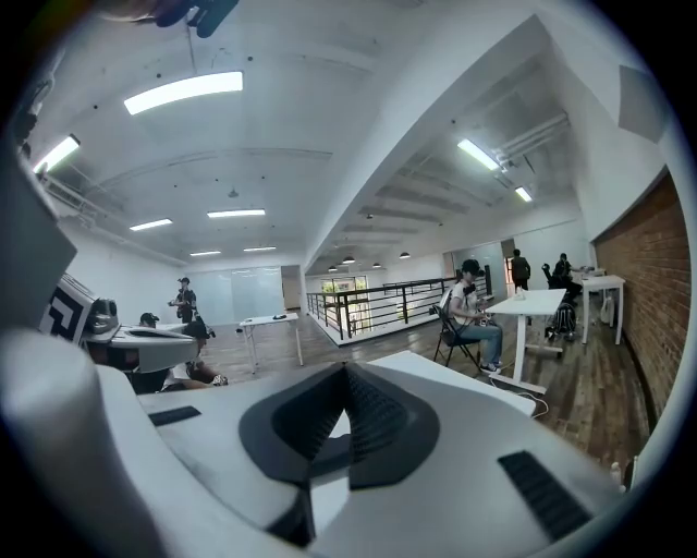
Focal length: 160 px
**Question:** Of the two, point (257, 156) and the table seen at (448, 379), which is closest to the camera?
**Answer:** table seen at (448, 379)

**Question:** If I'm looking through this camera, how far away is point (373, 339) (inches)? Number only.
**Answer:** 109.5

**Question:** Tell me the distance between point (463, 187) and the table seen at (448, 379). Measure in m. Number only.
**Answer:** 4.130

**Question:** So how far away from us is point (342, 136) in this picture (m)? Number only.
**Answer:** 1.722

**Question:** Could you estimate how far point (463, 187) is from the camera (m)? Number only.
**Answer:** 2.979

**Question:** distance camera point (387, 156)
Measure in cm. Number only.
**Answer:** 104.9

